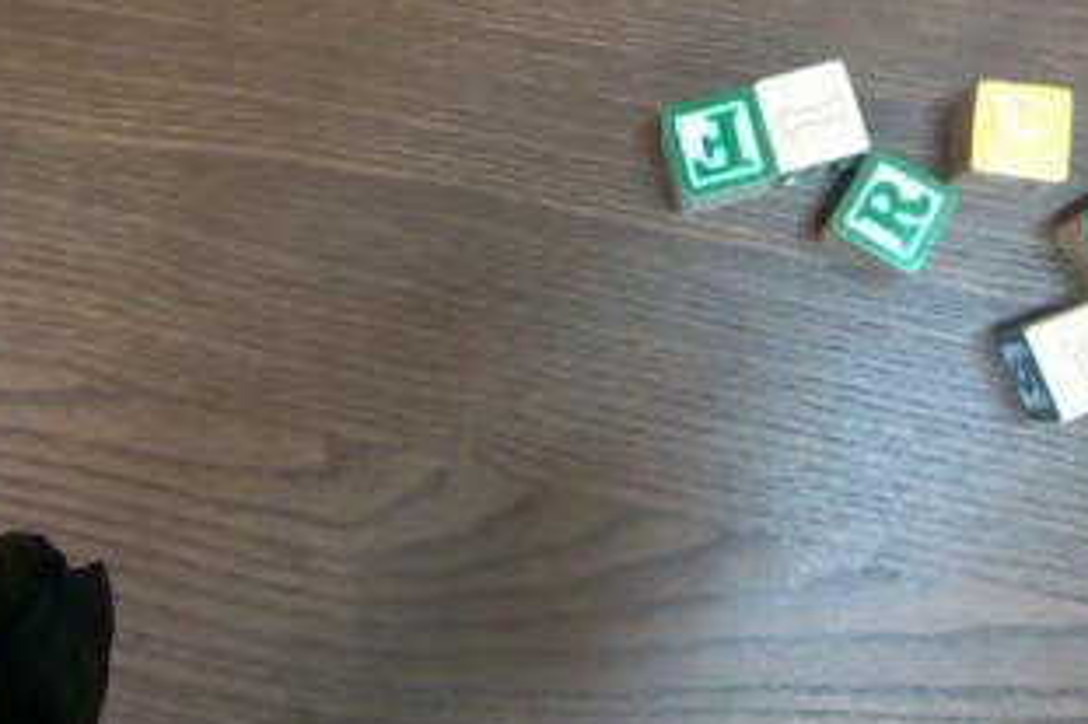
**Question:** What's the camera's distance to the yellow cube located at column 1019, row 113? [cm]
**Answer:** 35.6

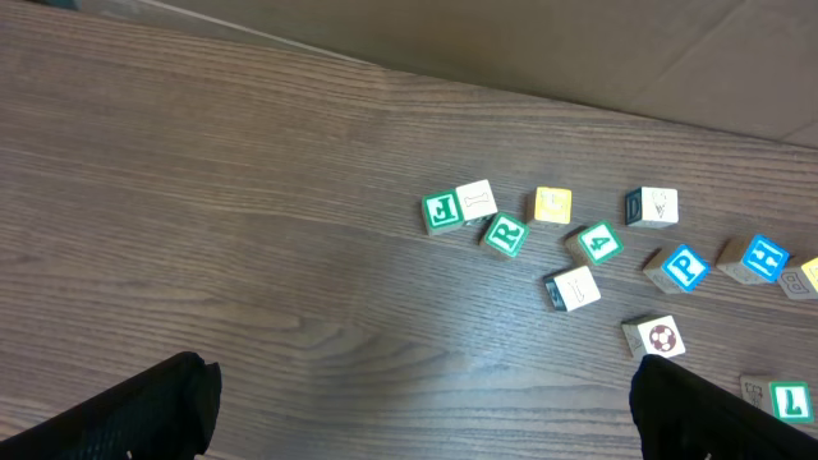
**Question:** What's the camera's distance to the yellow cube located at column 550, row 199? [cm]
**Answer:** 35.6

